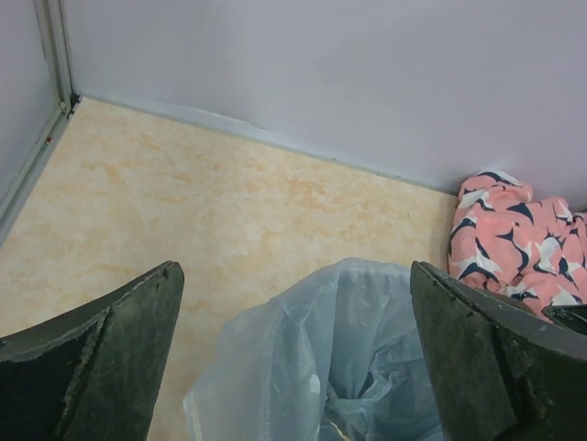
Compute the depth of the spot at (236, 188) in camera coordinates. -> 71.5 centimeters
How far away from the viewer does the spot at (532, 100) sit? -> 74.2 centimeters
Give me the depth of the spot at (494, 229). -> 76.0 centimeters
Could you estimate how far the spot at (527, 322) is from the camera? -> 8.8 centimeters
